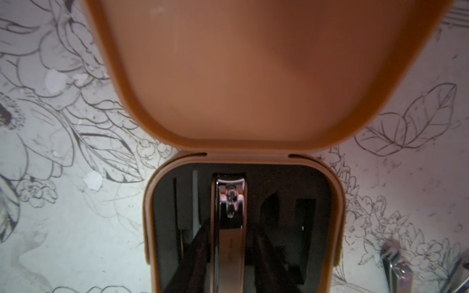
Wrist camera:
Question: If the image centre were the origin and the x-axis pointed right, would the open tan case at (149, 215)'s x value be negative or positive?
A) positive B) negative
Answer: B

Question: Suppose the open tan case at (149, 215) gets bumped leftward in the photo. Does that move it toward the centre?
A) no B) yes
Answer: A

